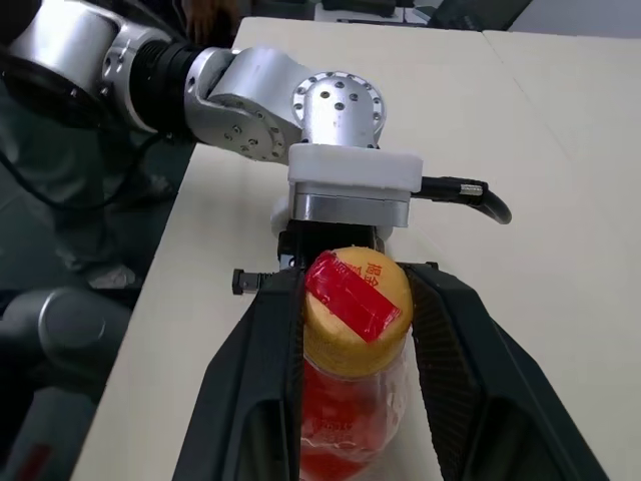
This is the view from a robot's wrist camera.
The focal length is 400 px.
[request] Estimate how far from the lens the bottle at pixel [353, 402] is.
[a] 11.7 centimeters [b] 5.7 centimeters [c] 24.2 centimeters
[reply] a
[request] Which lies at a shorter distance from the camera: the spot at [311, 203] or the yellow cap at pixel [357, 306]?
[a] the spot at [311, 203] [b] the yellow cap at pixel [357, 306]
[reply] b
[request] What's the z-distance of the spot at [47, 172] from the camera?
[a] 316.4 centimeters [b] 41.2 centimeters [c] 81.2 centimeters [d] 160.3 centimeters
[reply] c
[request] whether the spot at [502, 79] is farther from the viewer than the spot at [307, 283]
[a] No [b] Yes
[reply] b
[request] Let me know the depth of the spot at [77, 350].
[a] 54.9 centimeters [b] 35.5 centimeters
[reply] b
